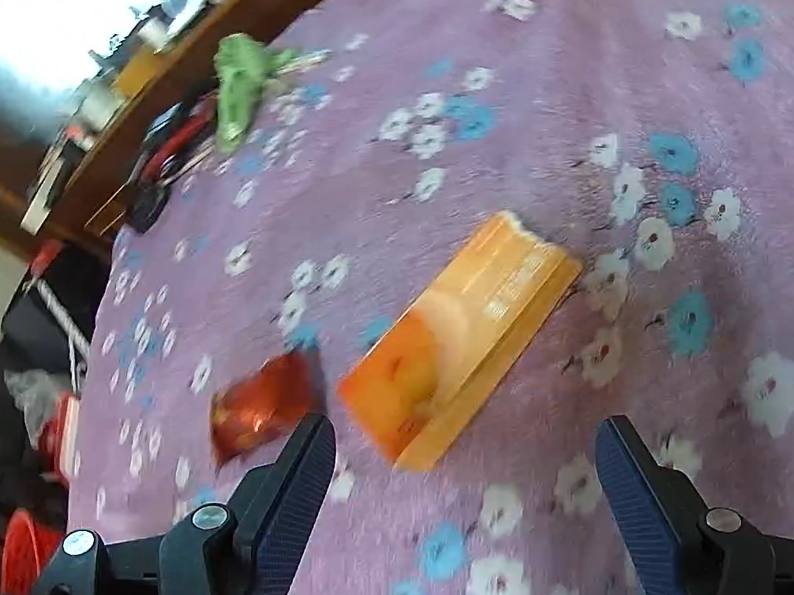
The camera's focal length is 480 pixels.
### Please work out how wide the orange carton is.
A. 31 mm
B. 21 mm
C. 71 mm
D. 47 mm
D

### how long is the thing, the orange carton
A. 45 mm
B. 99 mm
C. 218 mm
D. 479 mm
B

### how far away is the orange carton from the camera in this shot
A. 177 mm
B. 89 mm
A

